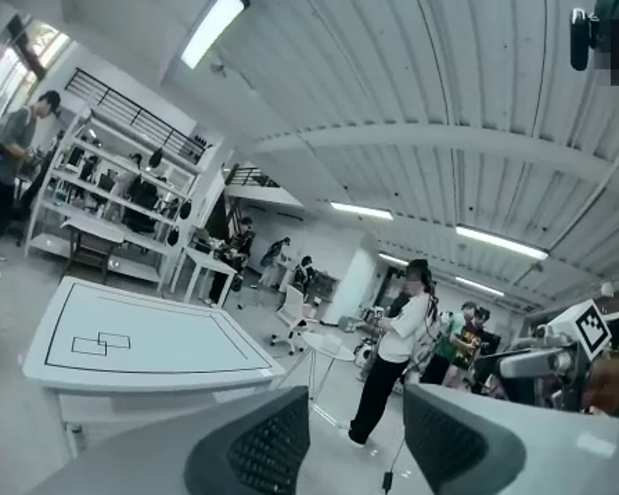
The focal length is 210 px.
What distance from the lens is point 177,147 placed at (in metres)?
7.418

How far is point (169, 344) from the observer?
0.604 meters

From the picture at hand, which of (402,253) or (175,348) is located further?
(402,253)

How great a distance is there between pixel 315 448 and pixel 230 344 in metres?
1.134

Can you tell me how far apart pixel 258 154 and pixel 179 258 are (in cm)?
230.7

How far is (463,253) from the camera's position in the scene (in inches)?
137.09

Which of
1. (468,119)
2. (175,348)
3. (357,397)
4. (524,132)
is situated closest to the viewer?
(175,348)

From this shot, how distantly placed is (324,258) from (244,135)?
3.005 meters

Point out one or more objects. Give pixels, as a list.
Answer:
- table [141, 336]

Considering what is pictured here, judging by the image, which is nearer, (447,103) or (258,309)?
(447,103)

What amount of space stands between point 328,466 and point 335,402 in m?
0.891

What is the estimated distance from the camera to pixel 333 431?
133.9 cm

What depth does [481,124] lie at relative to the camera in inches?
51.18

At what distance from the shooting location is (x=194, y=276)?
102.18 inches

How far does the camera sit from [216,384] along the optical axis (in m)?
0.527

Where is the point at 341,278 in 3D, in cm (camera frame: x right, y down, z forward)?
(68.2, 65.7, 446.3)

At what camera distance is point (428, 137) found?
164.5cm

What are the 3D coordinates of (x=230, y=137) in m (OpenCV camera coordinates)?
(-1.413, -1.924, 3.566)
